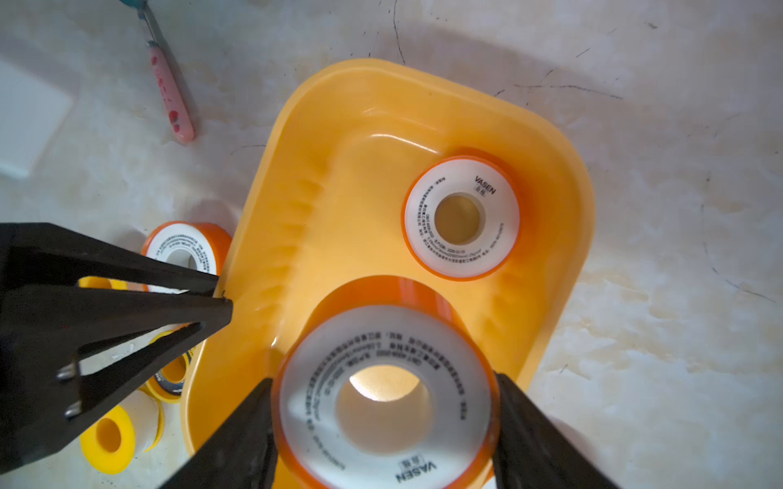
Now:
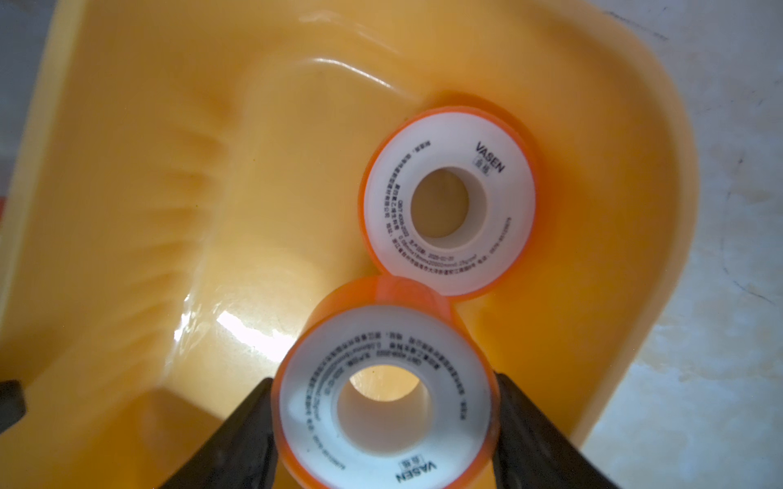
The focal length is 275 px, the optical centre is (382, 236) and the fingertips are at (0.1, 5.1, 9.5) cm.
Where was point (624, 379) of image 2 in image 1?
[628, 366]
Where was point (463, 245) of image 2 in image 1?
[471, 242]
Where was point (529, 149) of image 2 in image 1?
[511, 179]
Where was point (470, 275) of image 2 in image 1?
[477, 263]
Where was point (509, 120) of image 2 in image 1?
[496, 162]
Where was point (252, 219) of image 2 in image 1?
[336, 232]
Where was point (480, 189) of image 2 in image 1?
[480, 205]
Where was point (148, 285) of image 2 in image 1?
[275, 272]
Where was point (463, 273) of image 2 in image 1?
[472, 261]
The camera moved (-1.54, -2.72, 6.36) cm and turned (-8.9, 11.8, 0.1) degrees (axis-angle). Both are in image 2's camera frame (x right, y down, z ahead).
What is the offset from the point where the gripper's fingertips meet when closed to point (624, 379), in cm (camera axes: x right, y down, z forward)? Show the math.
Match in image 1: (628, 366)
Lens distortion: small
Without the rotation = (628, 366) rotated by (8.9, -11.8, -0.1) degrees = (532, 303)
Parallax in x = 532 - 624 = -92 px
Pixels from centre = 532 - 382 = 150 px
Depth = (focal length × move right - pixels from centre × move ahead) / parallax = (275 × (-1.54) - 150 × 6.36) / (-92) = (-423.5 - 954) / (-92) = -1377.5 / (-92) = 15.0 cm
Right of the camera ≈ 13.3 cm
Down from the camera ≈ 7.3 cm
Offset = (right, down, depth) - fingertips = (13.3, 7.3, 15.0) - (0.1, 5.1, 9.5) = (13.2, 2.2, 5.5) cm
Between the fingers? no
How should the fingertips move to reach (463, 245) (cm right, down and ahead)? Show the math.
Match in image 1: (471, 242)
Lens distortion: small
Without the rotation = (471, 242) rotated by (8.9, -11.8, -0.1) degrees = (412, 199)
Parallax in x = 412 - 463 = -51 px
Pixels from centre = 412 - 382 = 30 px
Depth = (focal length × move right - pixels from centre × move ahead) / parallax = (275 × (-1.54) - 30 × 6.36) / (-51) = (-423.5 - 190.8) / (-51) = -614.3 / (-51) = 12.0 cm
Right of the camera = (x - centre x) × depth / focal length = (463 - 382) × 12.0 / 275 = 3.5 cm
Down from the camera = (y - centre y) × depth / focal length = (245 - 236) × 12.0 / 275 = 0.4 cm
Offset = (right, down, depth) - fingertips = (3.5, 0.4, 12.0) - (0.1, 5.1, 9.5) = (3.4, -4.7, 2.5) cm
Between the fingers? no
